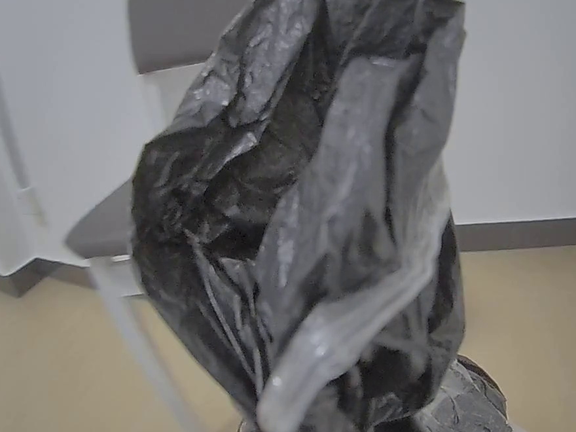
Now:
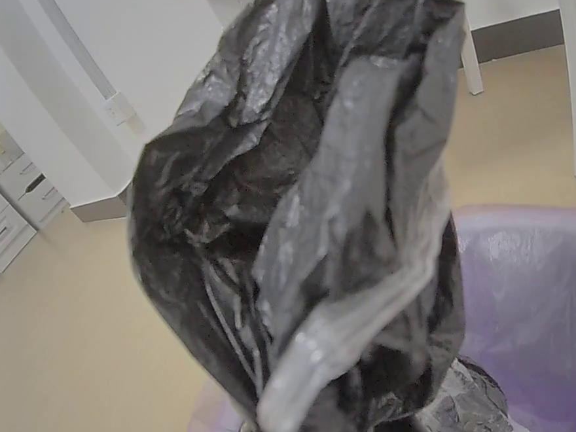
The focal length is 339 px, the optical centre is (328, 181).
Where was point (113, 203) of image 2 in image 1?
[3, 280]
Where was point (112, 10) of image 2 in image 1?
[45, 118]
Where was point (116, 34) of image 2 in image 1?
[43, 139]
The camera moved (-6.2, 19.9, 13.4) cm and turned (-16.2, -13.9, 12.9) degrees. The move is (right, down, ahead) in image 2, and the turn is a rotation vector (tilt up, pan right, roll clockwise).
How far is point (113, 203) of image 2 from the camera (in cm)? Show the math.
Match in image 1: (3, 280)
Lens distortion: too large to triangulate
Depth by eye ~ 109.6 cm
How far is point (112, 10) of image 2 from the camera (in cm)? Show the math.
Match in image 1: (45, 118)
Lens distortion: too large to triangulate
Depth by eye ~ 72.9 cm
